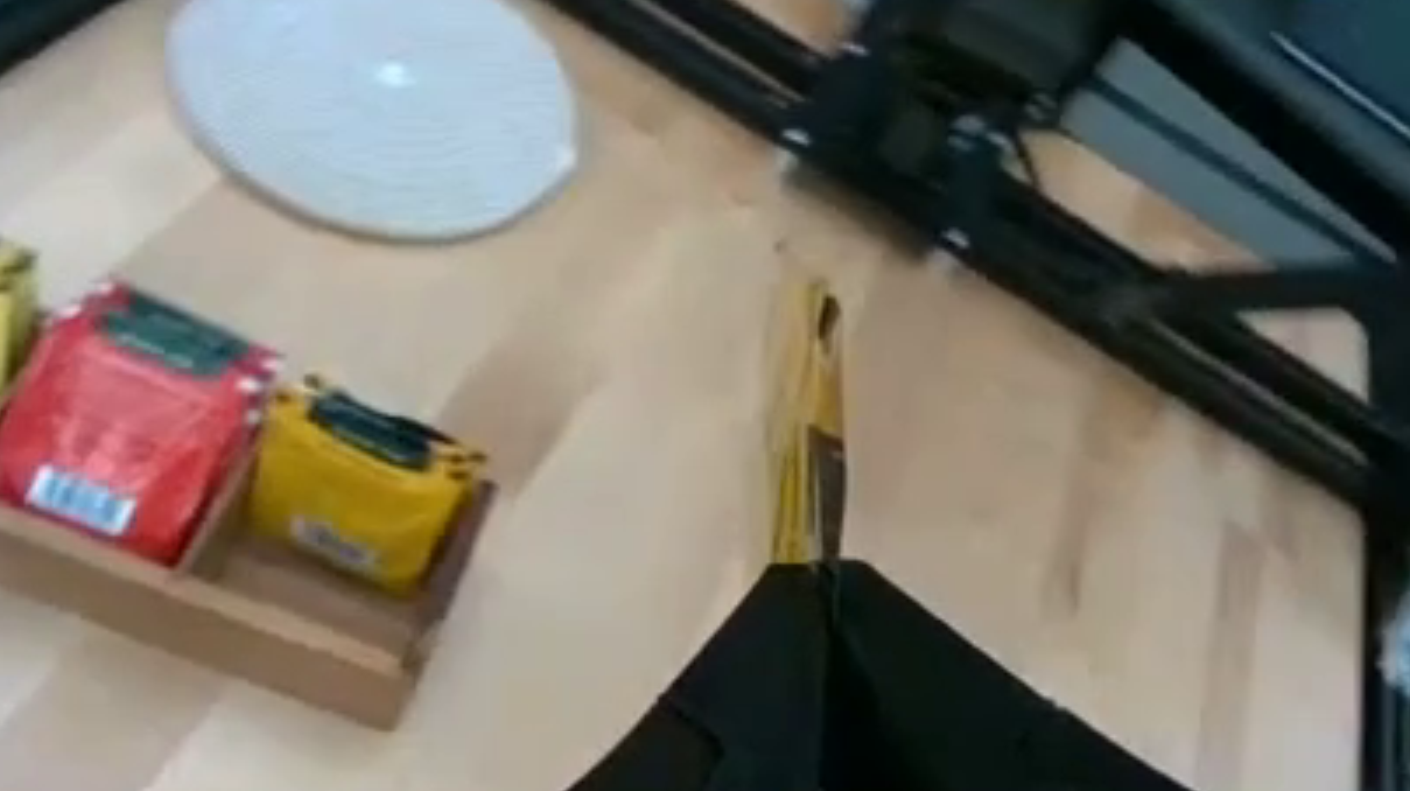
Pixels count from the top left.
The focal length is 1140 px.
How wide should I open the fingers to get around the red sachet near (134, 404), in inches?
2.7 inches or so.
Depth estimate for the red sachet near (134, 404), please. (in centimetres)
Its depth is about 36.6 centimetres.
